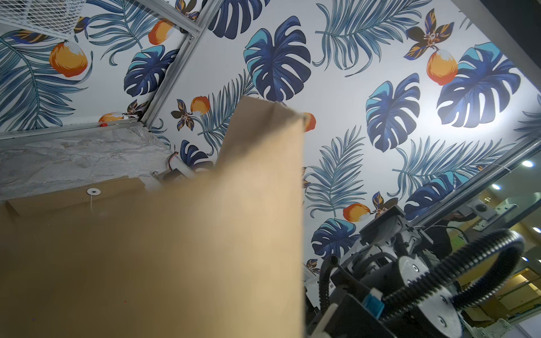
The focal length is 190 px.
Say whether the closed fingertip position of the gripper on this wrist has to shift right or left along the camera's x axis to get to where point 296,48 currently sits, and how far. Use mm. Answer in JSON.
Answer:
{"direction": "right", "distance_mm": 103}

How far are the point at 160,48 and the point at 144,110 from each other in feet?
0.959

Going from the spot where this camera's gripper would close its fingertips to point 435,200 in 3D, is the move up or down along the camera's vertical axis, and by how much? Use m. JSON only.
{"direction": "down", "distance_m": 0.082}

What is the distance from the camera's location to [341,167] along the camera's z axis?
709mm

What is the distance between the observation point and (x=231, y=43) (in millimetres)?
684

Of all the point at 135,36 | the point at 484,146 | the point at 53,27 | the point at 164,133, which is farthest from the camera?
the point at 164,133

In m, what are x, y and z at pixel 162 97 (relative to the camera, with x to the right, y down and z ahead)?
(-0.421, -0.238, 0.771)

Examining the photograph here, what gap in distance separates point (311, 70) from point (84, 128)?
73.6cm

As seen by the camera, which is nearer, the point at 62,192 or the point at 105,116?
the point at 62,192

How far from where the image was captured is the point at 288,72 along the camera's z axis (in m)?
0.668

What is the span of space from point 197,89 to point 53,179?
492 millimetres

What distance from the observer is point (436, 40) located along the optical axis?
1.836 feet

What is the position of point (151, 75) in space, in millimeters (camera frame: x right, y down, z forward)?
(-419, -287, 691)

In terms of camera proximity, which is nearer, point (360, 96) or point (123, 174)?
point (123, 174)

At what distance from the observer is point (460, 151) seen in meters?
0.615

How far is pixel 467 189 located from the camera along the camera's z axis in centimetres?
61.4

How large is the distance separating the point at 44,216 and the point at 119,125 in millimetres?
400

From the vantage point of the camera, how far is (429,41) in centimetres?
56.4

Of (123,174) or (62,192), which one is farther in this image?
(123,174)

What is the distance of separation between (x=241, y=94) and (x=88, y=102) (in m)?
0.464

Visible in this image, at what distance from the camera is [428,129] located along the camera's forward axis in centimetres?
61.9

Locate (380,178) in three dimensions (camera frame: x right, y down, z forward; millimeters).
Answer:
(416, 64, 689)

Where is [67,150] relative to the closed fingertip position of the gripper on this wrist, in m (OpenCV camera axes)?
(-0.503, -0.072, 0.383)

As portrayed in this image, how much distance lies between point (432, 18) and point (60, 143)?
1.065 m

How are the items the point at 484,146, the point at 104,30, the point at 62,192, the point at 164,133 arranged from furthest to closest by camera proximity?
the point at 164,133
the point at 484,146
the point at 104,30
the point at 62,192

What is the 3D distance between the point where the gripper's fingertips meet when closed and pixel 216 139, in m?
0.735

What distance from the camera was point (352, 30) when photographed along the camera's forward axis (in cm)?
59.9
